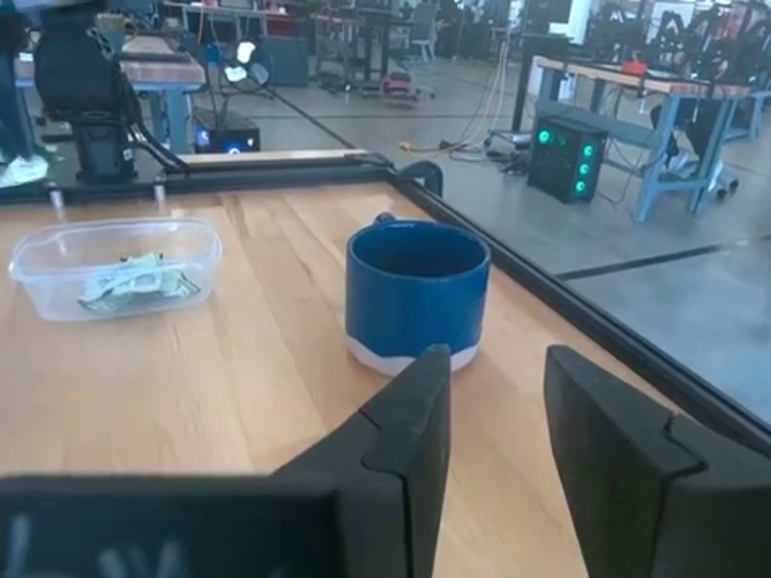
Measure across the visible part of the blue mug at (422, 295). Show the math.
Actual span ≈ 9.4 cm
Edges: (346, 291), (483, 300)
Span in the image = sqrt((483 - 346)^2 + (300 - 291)^2) = 137 px
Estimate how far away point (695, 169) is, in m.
3.393
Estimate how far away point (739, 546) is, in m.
0.046
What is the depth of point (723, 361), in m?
1.903
